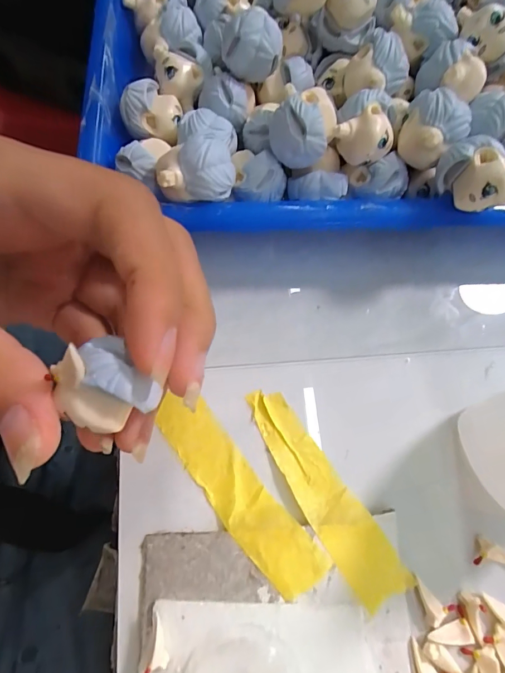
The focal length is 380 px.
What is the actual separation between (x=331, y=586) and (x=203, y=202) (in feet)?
0.47

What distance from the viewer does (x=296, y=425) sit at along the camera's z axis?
0.15 m

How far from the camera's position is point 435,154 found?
0.469 ft

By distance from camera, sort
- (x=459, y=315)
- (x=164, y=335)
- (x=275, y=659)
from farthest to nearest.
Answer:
(x=459, y=315) → (x=275, y=659) → (x=164, y=335)

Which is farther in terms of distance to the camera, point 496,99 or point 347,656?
point 496,99

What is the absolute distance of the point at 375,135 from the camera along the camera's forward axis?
0.14 m

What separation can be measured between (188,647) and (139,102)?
19.5 cm

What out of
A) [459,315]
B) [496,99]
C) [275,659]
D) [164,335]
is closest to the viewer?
[164,335]

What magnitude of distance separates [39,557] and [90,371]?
0.27 meters

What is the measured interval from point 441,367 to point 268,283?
0.08 meters

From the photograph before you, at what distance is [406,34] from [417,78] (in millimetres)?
19

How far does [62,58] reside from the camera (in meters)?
0.39

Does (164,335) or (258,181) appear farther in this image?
(258,181)

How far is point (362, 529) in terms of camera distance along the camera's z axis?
0.448 feet

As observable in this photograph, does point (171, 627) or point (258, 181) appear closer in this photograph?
point (171, 627)

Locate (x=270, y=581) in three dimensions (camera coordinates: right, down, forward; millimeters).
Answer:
(6, 84, 130)

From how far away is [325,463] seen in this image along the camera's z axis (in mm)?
147

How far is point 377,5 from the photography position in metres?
0.16

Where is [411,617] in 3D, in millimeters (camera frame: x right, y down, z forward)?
(55, 98, 132)

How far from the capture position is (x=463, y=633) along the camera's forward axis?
0.421 feet

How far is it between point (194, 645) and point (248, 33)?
215 millimetres

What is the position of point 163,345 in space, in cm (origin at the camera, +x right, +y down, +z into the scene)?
(-2.1, 0.2, 8.8)

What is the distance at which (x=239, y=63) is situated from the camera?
0.15m
